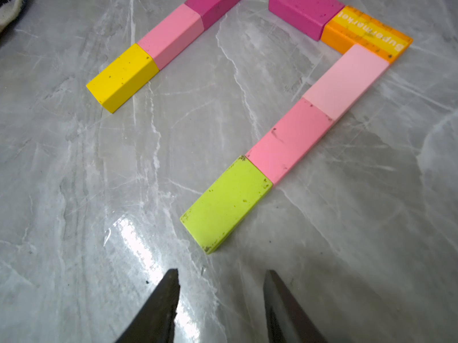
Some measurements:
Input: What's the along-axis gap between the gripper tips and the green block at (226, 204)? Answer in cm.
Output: ~4.3 cm
